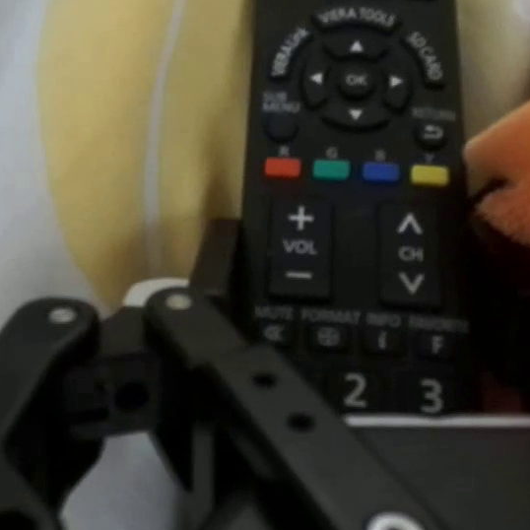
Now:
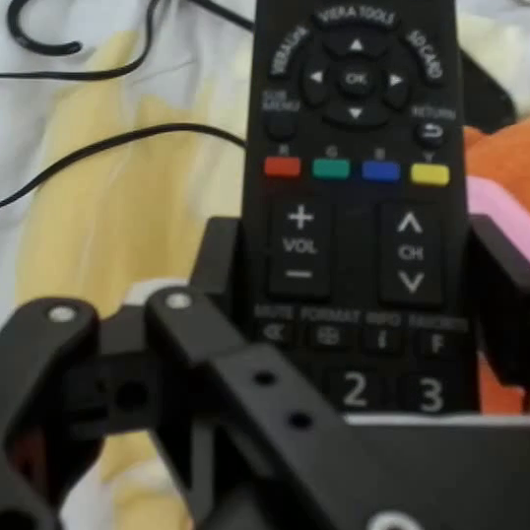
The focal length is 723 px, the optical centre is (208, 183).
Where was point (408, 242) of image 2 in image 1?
moved
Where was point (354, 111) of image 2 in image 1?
moved
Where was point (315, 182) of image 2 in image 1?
moved
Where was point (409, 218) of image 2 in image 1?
moved
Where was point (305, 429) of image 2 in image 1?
on the gripper
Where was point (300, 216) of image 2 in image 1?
moved
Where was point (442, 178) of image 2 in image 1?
moved
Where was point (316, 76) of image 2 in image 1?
moved
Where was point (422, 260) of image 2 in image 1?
moved
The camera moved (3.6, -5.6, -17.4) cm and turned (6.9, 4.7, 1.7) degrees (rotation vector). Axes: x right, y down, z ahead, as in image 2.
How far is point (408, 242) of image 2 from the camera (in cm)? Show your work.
Match in image 1: it moved, so can't triangulate
Depth by eye ≈ 14.8 cm
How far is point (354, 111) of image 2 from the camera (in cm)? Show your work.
Match in image 1: it moved, so can't triangulate
Depth by eye ≈ 15.9 cm
